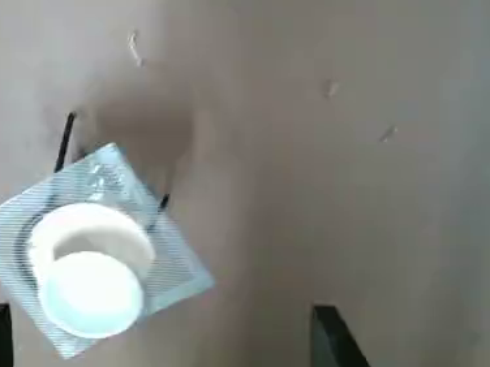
whats the distance gripper tips -> the crucible near (86, 272)
Options: 0.18 metres | 0.10 metres
-> 0.18 metres
